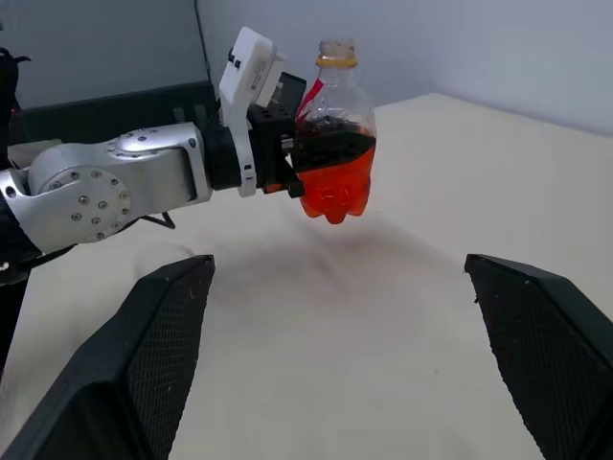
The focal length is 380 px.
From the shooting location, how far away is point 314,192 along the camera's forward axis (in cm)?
32.4

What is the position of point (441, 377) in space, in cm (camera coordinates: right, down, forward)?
(9.2, 9.8, 25.0)

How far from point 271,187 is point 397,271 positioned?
139 mm

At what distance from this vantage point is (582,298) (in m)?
0.07

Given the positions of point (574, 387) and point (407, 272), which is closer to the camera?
point (574, 387)

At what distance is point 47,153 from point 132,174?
0.06 m

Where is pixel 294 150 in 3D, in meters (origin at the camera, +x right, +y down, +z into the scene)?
(-0.006, -0.061, 0.293)

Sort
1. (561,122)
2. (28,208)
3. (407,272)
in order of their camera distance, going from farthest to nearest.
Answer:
(561,122), (407,272), (28,208)

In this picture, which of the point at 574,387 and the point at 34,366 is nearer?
the point at 574,387

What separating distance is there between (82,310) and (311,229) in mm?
234

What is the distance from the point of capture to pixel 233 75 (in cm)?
26.6

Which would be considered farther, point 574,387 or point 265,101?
point 265,101

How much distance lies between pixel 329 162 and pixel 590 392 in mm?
261

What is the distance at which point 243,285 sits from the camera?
34.6 cm

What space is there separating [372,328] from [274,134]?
0.544ft

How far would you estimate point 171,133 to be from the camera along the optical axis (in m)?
0.27

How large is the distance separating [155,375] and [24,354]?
310 millimetres

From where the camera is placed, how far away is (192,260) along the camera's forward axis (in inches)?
3.72

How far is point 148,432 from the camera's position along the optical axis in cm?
6.3

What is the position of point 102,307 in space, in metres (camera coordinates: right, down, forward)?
(-0.179, 0.069, 0.338)

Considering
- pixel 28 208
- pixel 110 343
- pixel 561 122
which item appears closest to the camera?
pixel 110 343

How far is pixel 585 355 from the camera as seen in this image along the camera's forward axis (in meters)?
0.06

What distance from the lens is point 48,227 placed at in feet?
0.79
